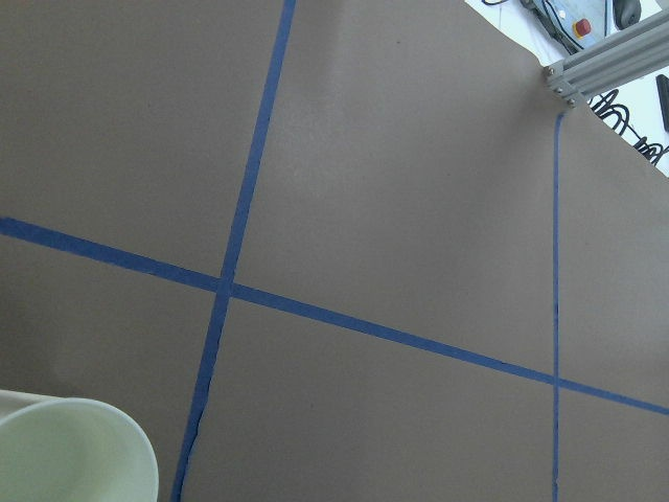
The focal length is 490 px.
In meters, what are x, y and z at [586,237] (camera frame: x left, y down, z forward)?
(-0.328, -0.021, 0.634)

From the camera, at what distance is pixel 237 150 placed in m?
0.35

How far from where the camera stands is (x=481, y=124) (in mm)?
535

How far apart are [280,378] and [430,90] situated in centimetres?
32.4

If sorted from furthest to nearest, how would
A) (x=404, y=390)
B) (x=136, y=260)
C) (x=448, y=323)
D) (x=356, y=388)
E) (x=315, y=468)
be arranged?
(x=448, y=323), (x=404, y=390), (x=356, y=388), (x=315, y=468), (x=136, y=260)

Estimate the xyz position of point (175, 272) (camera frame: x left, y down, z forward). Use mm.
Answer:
(102, 12, 310)

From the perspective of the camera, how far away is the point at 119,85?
309 millimetres

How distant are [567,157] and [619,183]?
144 millimetres

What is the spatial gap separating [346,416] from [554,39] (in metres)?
0.85

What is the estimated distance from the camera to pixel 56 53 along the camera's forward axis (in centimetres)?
29.0

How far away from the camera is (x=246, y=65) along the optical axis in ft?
1.21

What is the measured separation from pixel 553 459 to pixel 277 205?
0.40 m

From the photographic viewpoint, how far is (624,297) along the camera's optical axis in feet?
2.19

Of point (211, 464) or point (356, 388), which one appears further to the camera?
point (356, 388)

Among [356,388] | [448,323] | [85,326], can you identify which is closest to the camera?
[85,326]

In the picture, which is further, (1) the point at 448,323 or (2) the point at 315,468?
(1) the point at 448,323

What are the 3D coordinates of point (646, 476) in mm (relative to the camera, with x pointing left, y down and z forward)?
(-401, 286, 621)

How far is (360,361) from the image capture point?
0.38 metres

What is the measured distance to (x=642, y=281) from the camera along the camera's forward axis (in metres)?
0.71

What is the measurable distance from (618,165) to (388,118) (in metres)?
0.47

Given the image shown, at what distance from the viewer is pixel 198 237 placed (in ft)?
1.06

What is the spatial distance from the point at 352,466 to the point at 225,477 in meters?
0.10

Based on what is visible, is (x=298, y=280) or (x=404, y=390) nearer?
(x=298, y=280)
